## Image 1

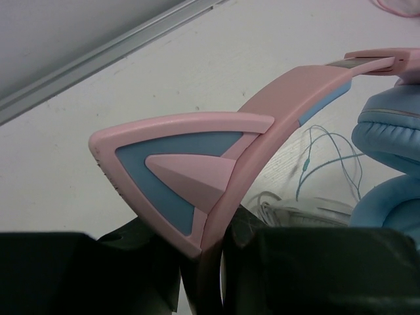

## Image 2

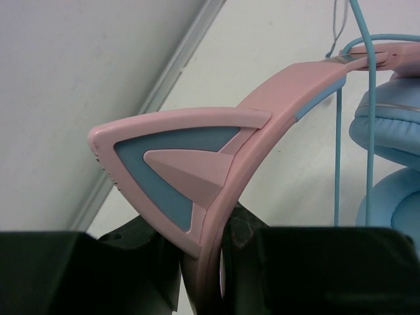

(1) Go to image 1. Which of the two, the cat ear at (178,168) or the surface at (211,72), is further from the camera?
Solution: the surface at (211,72)
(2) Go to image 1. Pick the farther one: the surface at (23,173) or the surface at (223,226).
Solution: the surface at (23,173)
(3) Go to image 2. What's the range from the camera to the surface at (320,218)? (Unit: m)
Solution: ~0.383 meters
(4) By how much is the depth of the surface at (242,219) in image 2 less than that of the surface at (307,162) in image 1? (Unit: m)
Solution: 0.364 meters
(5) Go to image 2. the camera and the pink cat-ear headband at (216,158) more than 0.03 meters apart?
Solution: yes
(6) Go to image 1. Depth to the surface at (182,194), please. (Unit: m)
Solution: ~0.074 meters
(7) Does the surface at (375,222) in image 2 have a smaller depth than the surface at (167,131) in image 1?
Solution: no
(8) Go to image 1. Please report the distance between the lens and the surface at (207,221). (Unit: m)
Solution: ~0.080 meters
